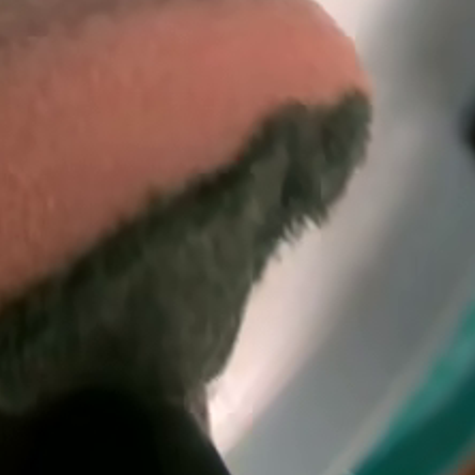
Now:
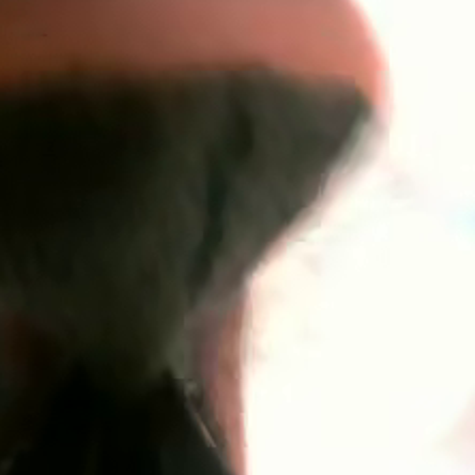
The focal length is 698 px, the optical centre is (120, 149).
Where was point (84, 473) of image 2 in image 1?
on the gripper
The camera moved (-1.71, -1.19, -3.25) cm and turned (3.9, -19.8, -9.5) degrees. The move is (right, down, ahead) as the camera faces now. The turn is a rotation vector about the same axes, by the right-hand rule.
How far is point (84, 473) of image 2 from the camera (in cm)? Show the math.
In image 1: it moves with the camera, so can't triangulate
Depth by eye ≈ 6.4 cm
